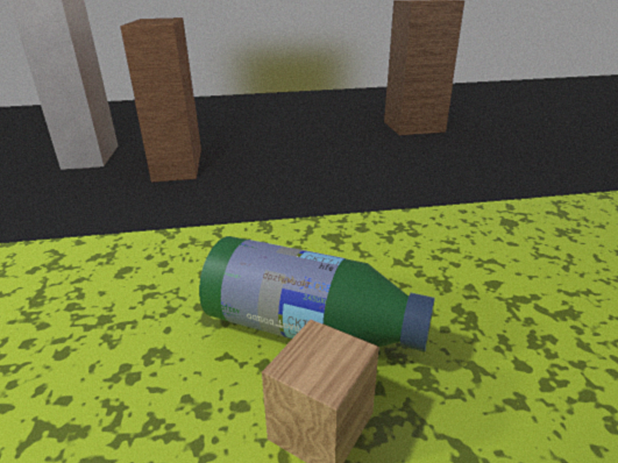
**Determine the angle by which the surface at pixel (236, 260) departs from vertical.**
65 degrees

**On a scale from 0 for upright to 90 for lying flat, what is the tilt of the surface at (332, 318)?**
21 degrees

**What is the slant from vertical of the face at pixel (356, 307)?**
35 degrees

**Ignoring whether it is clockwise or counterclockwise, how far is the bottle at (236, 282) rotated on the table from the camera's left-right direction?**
21 degrees

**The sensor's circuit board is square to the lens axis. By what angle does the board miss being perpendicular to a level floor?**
29 degrees

